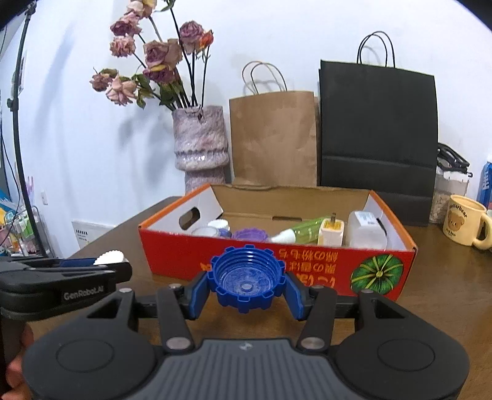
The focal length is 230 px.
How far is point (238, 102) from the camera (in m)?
0.489
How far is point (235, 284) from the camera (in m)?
0.141
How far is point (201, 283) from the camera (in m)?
0.120
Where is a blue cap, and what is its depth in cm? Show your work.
Position in the image: (246, 277)
Edge pixels: (208, 280), (285, 277)
Span in the image = sqrt((285 - 208)^2 + (280 - 277)^2) = 77 px
Actual span ≈ 4.5 cm
Depth = focal length * actual span / span in the image = 230 * 4.5 / 77 = 13.4 cm
